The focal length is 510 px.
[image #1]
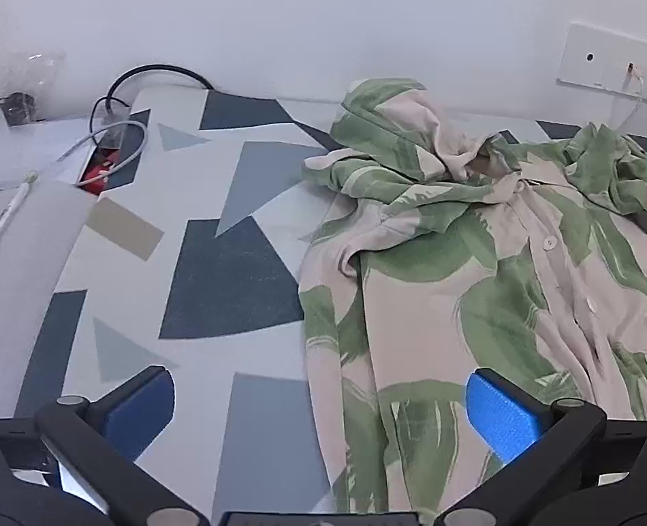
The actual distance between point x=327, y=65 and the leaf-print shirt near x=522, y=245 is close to 0.331 m.
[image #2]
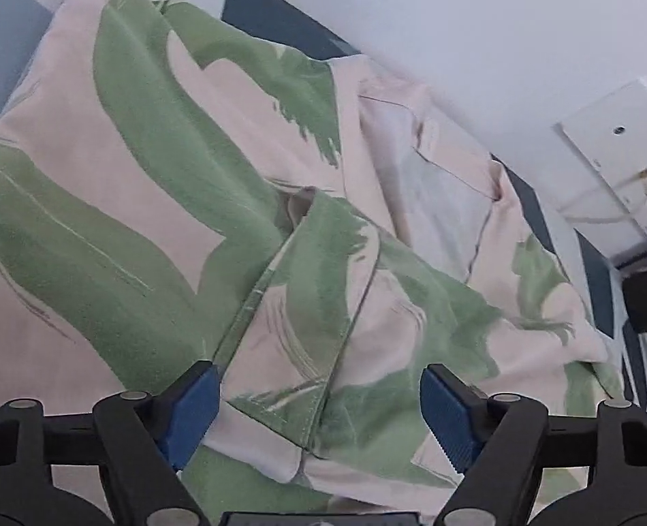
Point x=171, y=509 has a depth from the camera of 0.063 m.
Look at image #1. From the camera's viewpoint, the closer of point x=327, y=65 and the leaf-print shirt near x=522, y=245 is the leaf-print shirt near x=522, y=245.
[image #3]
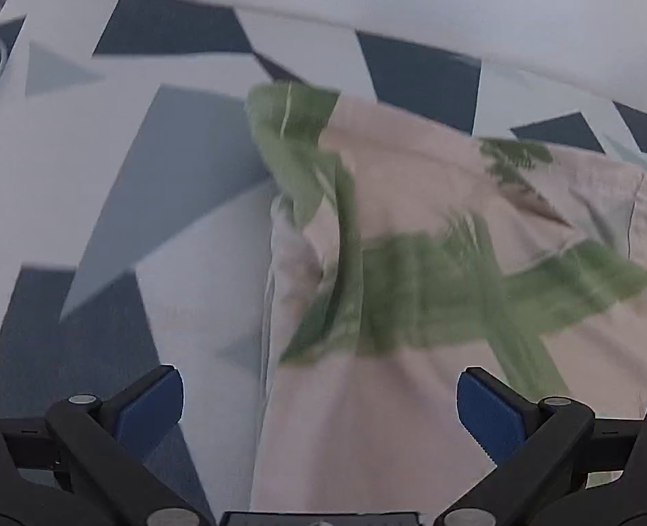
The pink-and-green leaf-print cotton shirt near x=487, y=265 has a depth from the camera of 0.232 m.
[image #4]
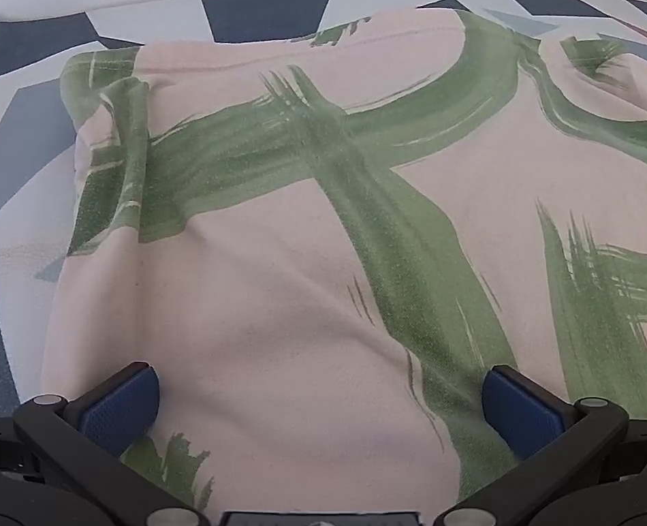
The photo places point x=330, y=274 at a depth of 0.163 m.
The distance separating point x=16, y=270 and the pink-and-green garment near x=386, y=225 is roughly 0.151 m.
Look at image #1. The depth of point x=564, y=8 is 0.561 m.
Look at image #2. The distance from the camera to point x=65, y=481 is 0.121 m.
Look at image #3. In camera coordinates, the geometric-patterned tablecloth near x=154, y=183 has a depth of 0.242 m.
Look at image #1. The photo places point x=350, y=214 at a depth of 0.426 m.
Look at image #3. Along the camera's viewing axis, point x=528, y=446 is 0.080 m out.
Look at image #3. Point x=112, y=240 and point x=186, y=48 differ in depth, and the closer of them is point x=112, y=240.
